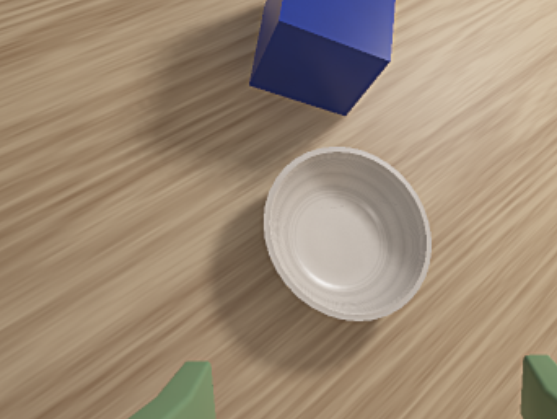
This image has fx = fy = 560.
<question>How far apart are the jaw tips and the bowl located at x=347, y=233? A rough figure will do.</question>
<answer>16 cm.</answer>
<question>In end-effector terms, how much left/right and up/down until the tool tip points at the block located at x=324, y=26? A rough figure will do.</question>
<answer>Left: 2 cm / up: 11 cm.</answer>
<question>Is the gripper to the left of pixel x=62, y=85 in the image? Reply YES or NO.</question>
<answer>NO.</answer>
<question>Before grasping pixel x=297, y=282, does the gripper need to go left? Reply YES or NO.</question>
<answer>YES.</answer>
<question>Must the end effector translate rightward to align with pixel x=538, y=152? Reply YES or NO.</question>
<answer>YES.</answer>
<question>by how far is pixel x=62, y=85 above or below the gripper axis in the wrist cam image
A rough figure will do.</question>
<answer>Up: 8 cm.</answer>
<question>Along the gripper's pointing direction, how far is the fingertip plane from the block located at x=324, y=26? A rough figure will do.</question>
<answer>15 cm.</answer>
